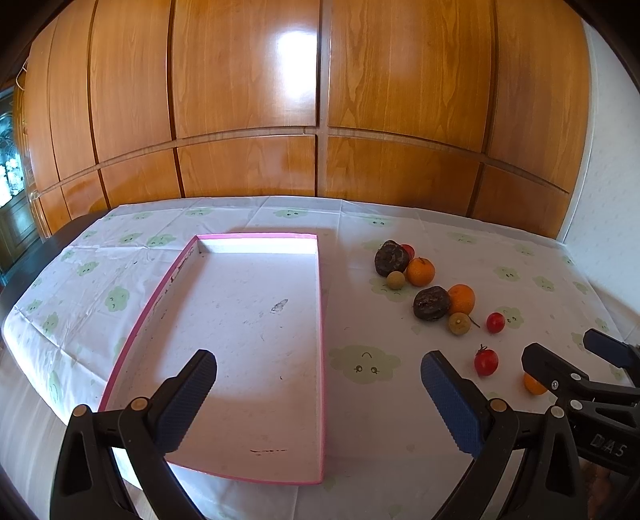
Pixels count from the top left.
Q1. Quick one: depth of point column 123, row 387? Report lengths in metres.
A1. 0.161 metres or so.

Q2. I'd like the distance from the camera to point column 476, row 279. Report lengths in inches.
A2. The camera is 13.3 inches from point column 476, row 279.

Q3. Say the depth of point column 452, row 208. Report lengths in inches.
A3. Maybe 21.0 inches.

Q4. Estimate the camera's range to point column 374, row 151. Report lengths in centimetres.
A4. About 48.1 centimetres from the camera.

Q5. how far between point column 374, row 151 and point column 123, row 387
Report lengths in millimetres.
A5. Roughly 588 millimetres.

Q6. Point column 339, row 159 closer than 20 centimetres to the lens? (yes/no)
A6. no

